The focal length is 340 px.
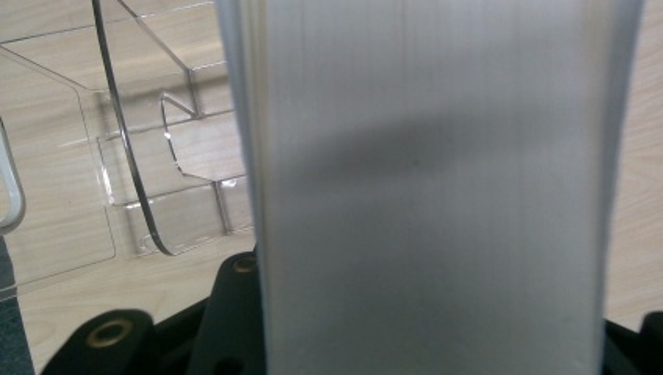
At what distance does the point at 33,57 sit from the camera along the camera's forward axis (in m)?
0.273

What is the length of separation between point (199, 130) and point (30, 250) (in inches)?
6.51

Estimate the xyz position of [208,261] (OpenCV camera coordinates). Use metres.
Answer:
(-0.102, 0.061, 0.280)

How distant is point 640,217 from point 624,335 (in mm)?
332

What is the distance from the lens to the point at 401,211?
57 mm

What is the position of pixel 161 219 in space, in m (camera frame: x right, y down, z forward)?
(-0.140, 0.026, 0.278)

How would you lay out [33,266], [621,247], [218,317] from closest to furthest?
[218,317] < [33,266] < [621,247]

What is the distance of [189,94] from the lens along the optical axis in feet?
0.921

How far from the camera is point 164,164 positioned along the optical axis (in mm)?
278

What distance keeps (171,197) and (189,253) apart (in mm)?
49

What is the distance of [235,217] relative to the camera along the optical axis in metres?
0.281

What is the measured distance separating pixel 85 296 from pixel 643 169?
49.7 centimetres

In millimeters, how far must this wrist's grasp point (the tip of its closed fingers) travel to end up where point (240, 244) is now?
193

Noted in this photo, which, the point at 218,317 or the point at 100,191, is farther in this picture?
the point at 100,191

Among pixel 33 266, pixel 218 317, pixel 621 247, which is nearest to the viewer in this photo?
pixel 218 317

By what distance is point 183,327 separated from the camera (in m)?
0.069

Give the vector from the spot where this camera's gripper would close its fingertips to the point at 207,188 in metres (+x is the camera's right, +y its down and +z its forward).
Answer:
(-0.113, -0.007, 0.167)

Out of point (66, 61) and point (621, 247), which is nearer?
point (66, 61)

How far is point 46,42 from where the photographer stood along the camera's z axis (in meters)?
0.273

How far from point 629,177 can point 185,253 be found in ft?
1.303

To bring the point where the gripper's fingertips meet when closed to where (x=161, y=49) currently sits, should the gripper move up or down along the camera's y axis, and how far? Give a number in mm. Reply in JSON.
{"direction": "up", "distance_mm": 122}

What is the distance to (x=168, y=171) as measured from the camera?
0.278 meters

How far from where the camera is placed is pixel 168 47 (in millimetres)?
280

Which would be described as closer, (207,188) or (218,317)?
(218,317)

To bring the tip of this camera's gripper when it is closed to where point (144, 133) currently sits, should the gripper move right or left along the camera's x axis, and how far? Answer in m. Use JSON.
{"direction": "left", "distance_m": 0.164}

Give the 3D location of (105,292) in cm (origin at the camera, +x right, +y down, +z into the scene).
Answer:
(-18.5, 8.6, 27.4)

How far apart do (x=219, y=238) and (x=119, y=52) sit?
17.4cm
